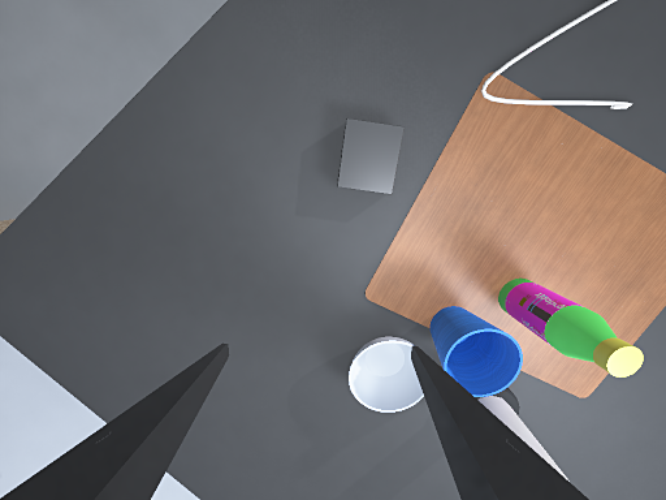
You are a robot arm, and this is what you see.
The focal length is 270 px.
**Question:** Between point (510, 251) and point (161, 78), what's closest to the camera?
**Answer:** point (161, 78)

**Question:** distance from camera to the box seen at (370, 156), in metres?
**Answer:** ~0.299 m

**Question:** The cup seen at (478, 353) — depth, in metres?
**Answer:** ~0.349 m

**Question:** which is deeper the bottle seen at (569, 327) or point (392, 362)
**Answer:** point (392, 362)

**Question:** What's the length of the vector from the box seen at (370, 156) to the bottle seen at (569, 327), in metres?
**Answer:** ~0.260 m

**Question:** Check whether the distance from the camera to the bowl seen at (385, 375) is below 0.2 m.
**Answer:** no

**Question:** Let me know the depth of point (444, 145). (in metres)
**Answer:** ~0.320 m

